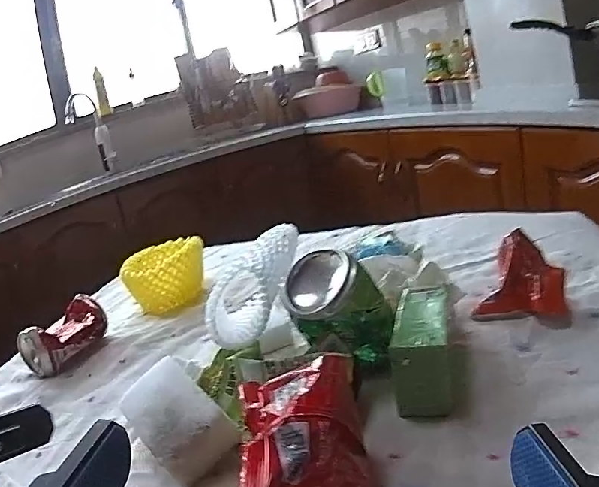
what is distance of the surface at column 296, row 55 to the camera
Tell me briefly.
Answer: About 235.2 cm from the camera.
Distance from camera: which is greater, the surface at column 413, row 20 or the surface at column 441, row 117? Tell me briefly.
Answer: The surface at column 413, row 20 is farther.
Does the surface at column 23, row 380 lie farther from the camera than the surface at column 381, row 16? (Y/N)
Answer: N.
